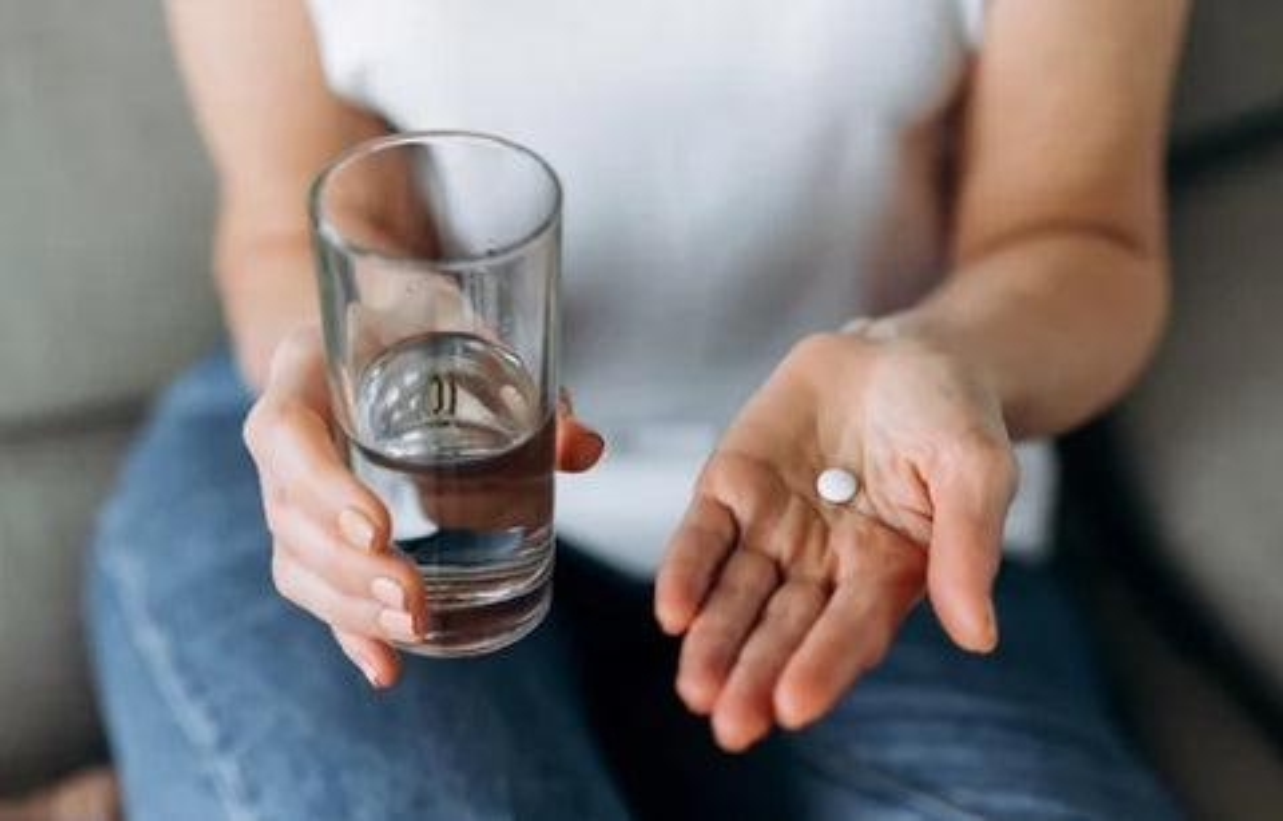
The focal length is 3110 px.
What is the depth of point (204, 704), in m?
0.952
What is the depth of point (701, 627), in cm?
83.3
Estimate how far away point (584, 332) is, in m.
1.035
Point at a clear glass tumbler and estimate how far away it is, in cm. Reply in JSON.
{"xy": [450, 362], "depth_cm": 83.1}
